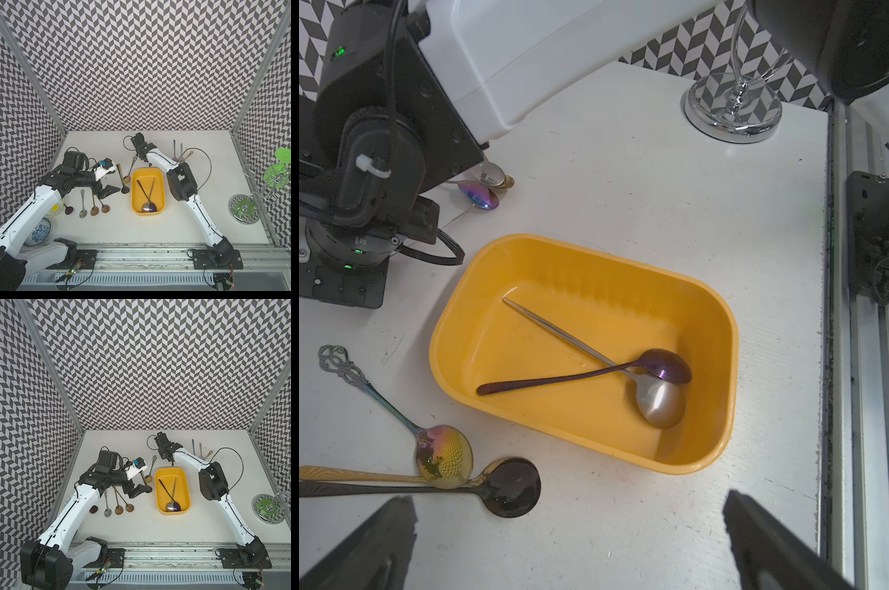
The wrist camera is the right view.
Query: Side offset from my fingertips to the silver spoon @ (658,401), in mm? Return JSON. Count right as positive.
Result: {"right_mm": 95}
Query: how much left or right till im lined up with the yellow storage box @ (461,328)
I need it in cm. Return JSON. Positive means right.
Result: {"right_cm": -8.4}
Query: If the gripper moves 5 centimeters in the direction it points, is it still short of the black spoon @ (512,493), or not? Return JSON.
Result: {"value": true}
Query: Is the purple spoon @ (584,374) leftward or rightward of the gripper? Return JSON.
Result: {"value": "right"}
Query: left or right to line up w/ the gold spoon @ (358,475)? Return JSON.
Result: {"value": "left"}
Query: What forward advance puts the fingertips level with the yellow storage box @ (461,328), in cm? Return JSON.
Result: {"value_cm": 20.9}
